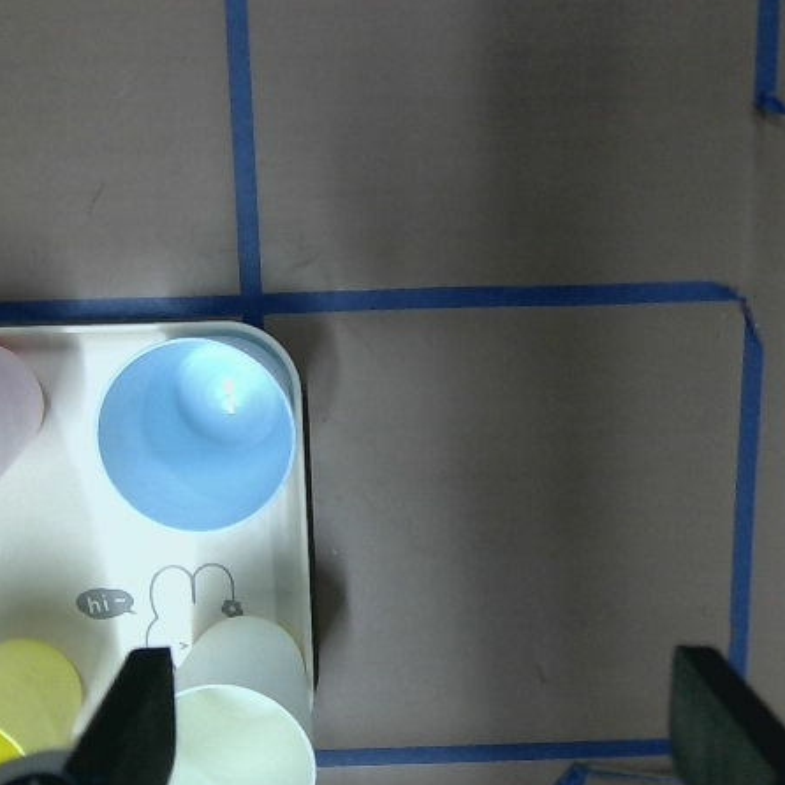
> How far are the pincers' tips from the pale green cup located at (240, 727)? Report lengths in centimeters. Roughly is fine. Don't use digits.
twenty-nine centimetres
